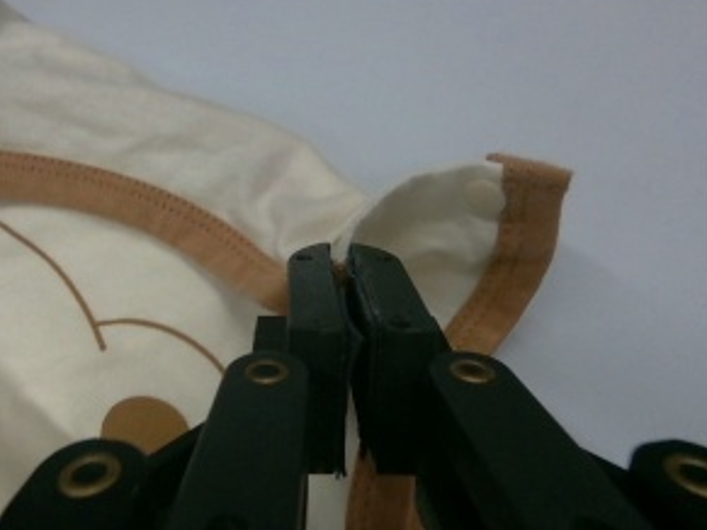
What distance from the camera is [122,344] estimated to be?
106 mm

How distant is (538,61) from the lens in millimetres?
180

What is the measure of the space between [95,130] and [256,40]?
6.2 centimetres

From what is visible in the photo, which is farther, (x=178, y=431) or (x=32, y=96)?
(x=32, y=96)

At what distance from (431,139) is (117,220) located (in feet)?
0.304

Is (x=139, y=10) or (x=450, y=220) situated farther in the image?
(x=139, y=10)

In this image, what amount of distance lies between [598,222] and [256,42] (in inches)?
4.71

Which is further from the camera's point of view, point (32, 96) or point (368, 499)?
point (32, 96)

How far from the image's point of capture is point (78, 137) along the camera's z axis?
0.146m

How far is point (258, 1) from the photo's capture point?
18.2 cm

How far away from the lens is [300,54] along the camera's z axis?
17.2 centimetres

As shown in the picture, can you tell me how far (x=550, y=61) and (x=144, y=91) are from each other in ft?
0.432

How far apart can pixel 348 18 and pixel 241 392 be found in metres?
0.155

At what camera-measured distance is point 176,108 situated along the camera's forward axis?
0.154 m

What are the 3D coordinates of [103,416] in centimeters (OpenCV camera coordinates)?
(-4.7, 2.9, 9.5)

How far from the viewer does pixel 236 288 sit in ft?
0.382

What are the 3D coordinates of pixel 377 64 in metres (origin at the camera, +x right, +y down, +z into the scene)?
(0.008, -0.066, 0.173)

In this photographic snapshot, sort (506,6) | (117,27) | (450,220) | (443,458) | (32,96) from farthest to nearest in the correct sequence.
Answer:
(506,6) → (117,27) → (32,96) → (450,220) → (443,458)

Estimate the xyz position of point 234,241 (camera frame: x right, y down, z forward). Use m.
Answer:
(-0.029, -0.006, 0.125)

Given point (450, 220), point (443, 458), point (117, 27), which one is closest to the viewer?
point (443, 458)

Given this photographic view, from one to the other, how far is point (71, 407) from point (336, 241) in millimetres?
63

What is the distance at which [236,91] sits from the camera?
6.40 inches

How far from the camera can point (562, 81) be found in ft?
0.581
